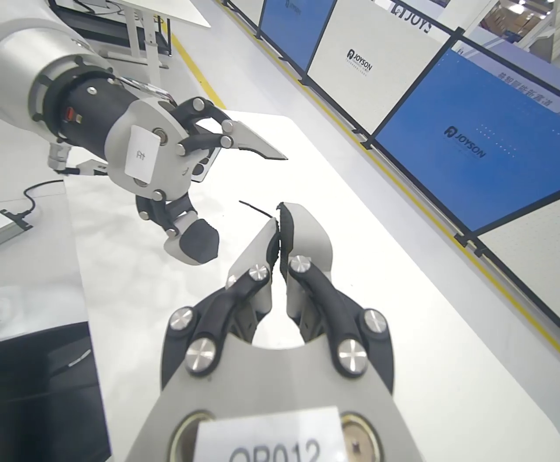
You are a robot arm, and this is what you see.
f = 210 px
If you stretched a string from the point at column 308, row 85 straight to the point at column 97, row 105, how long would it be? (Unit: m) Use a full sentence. The straight-line distance between the point at column 308, row 85 and the point at column 97, row 105 is 3.06m.
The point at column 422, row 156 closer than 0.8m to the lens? no
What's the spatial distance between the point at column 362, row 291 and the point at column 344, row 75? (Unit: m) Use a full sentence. Measured point to point, the point at column 362, row 291 and the point at column 344, row 75 are 2.67m apart.
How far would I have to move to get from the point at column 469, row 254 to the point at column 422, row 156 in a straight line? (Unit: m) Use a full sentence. Measured in 3D, the distance from the point at column 469, row 254 to the point at column 422, row 156 is 0.99m.
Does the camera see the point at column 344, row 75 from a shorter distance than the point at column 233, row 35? yes
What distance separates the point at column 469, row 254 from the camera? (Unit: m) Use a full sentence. The depth at the point at column 469, row 254 is 1.76m.
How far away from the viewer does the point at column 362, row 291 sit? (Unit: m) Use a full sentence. In this image, the depth of the point at column 362, row 291 is roughly 0.37m.
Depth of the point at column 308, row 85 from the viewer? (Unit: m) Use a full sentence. The point at column 308, row 85 is at a depth of 2.62m.
